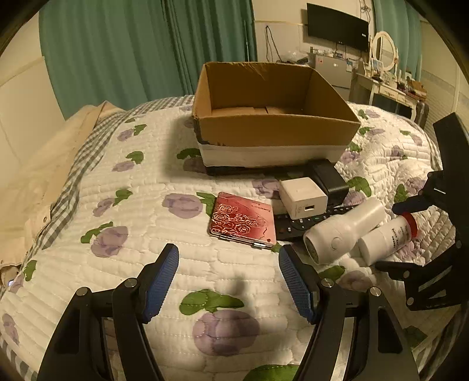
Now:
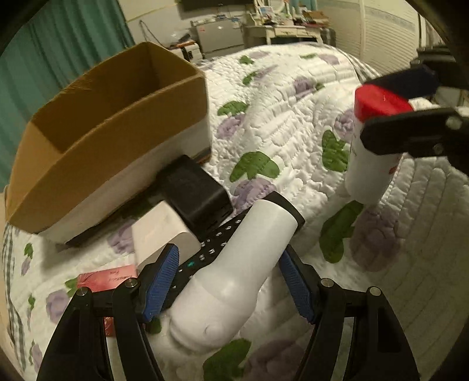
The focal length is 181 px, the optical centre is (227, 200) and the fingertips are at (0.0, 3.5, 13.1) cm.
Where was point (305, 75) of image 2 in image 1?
[400, 146]
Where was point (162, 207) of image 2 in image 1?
[309, 180]
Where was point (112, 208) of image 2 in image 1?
[267, 163]
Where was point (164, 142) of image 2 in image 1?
[318, 145]
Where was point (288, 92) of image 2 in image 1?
[387, 153]
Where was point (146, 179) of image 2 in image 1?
[299, 159]
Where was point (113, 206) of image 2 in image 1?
[268, 163]
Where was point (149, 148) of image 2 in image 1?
[308, 144]
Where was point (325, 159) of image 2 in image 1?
[395, 198]
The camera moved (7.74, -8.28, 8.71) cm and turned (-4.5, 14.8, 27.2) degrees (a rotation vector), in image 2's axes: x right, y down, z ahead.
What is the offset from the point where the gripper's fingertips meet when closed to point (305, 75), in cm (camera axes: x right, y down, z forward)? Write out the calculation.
Same point in image 1: (400, 146)
Lens distortion: too large to triangulate
Estimated depth ≈ 17.8 cm
Right of the camera ≈ 10.2 cm
Down from the camera ≈ -16.4 cm
From the fingertips = (right, down, depth) − fingertips = (10.2, -16.4, 17.8) − (0.0, 3.5, 13.1) = (10.2, -19.9, 4.7) cm
Would the fingertips close on that exact spot? no
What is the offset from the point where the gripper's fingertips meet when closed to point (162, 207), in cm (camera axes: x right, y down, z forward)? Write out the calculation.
Same point in image 1: (309, 180)
Lens distortion: too large to triangulate
Estimated depth ≈ 14.7 cm
Right of the camera ≈ -5.5 cm
Down from the camera ≈ 0.6 cm
From the fingertips = (right, down, depth) − fingertips = (-5.5, 0.6, 14.7) − (0.0, 3.5, 13.1) = (-5.5, -2.9, 1.6) cm
Would the fingertips close on that exact spot? no
